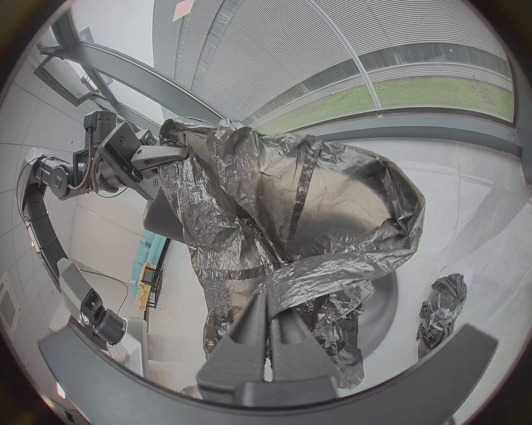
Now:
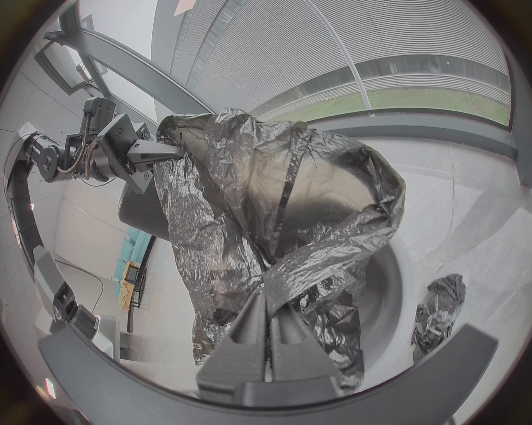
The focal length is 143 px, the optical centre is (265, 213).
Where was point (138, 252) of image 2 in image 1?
[154, 254]
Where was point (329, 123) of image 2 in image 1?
[338, 125]
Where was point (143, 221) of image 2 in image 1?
[165, 228]
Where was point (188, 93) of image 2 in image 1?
[197, 100]
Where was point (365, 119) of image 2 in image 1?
[373, 120]
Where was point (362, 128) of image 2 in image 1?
[371, 129]
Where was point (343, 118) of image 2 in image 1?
[352, 119]
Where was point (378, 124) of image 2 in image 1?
[386, 126]
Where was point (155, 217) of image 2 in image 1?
[177, 225]
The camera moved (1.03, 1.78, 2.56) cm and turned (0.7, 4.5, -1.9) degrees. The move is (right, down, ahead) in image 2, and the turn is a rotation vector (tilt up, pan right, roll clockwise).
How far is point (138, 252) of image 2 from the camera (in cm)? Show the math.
Match in image 1: (154, 254)
Lens distortion: too large to triangulate
Depth: about 261.8 cm
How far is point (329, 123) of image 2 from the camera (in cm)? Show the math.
Match in image 1: (338, 125)
Lens distortion: too large to triangulate
Depth: about 48.5 cm
